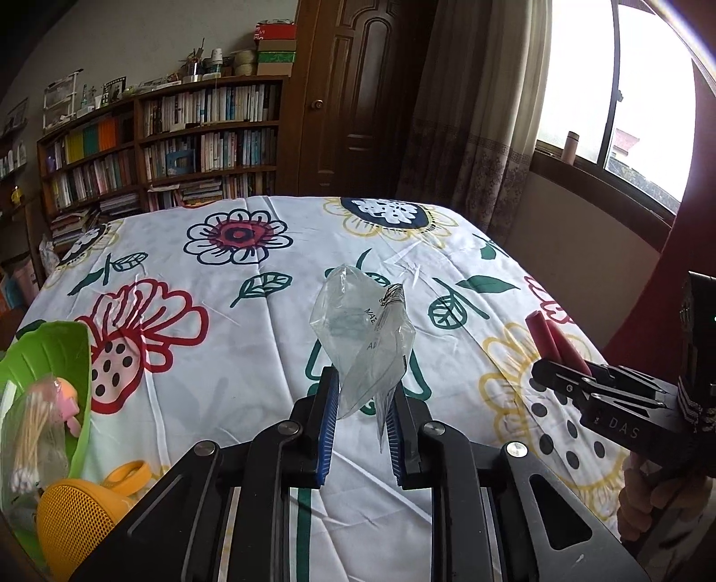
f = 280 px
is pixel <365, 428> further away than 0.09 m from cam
Yep

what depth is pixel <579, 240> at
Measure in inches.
Looks like 33.7 in.

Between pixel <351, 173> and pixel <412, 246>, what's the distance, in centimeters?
Straight line: 150.2 cm.

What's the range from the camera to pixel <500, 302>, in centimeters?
Somewhere near 31.0 cm.

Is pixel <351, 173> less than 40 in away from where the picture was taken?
Nope

